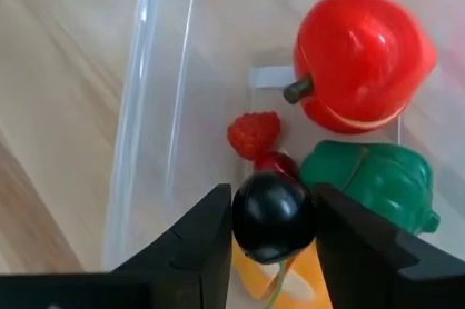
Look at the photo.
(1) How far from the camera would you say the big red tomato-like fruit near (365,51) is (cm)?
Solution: The depth is 13.6 cm.
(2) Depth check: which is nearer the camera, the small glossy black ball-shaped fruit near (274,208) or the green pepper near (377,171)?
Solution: It's the small glossy black ball-shaped fruit.
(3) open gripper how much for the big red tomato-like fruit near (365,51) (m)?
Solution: Looks like 0.055 m.
